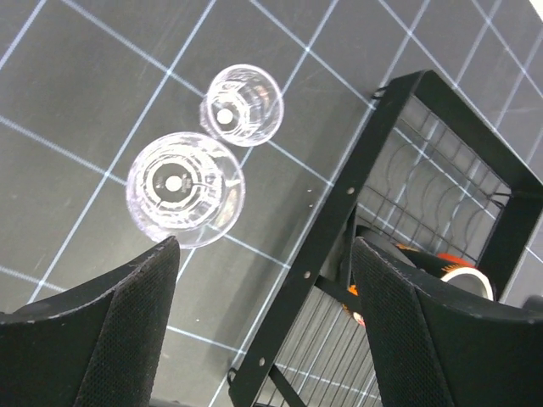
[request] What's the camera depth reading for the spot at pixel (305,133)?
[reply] 36.7 centimetres
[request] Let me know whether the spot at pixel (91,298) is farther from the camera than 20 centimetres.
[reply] no
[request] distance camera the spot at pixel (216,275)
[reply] 34.6 centimetres
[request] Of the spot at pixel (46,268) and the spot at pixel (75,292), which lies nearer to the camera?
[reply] the spot at pixel (75,292)
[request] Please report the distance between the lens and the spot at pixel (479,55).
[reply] 46.4 centimetres
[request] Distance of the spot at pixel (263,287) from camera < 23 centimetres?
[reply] no
